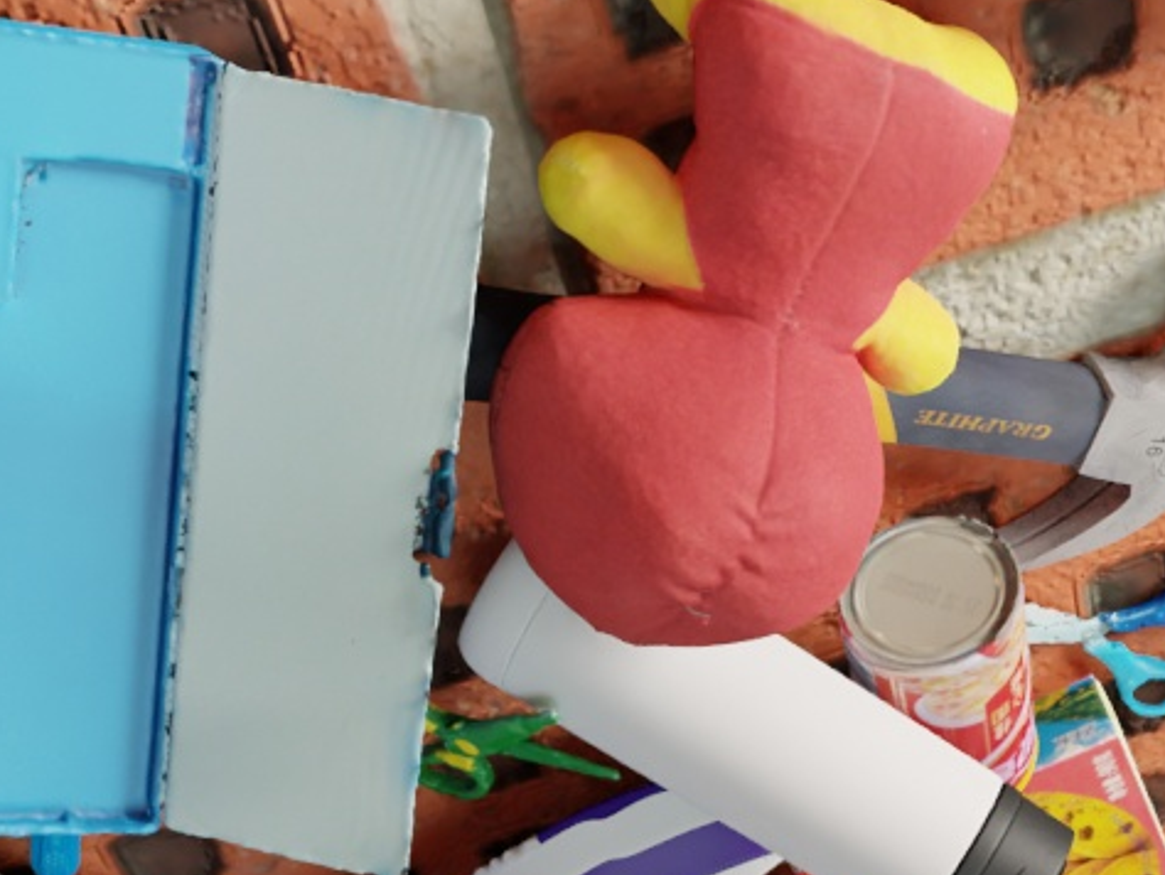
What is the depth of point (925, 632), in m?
0.810
